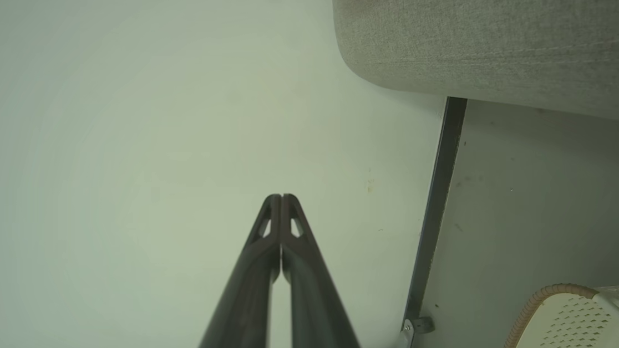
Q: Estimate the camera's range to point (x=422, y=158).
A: 26.7 in.
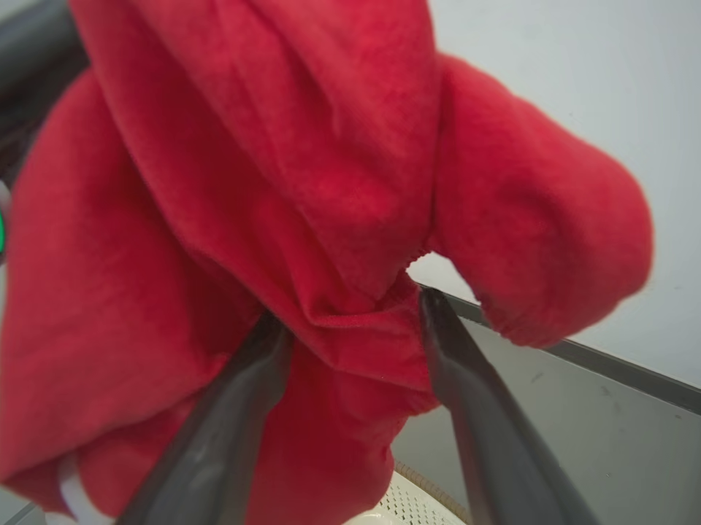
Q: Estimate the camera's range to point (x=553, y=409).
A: 22.2 in.
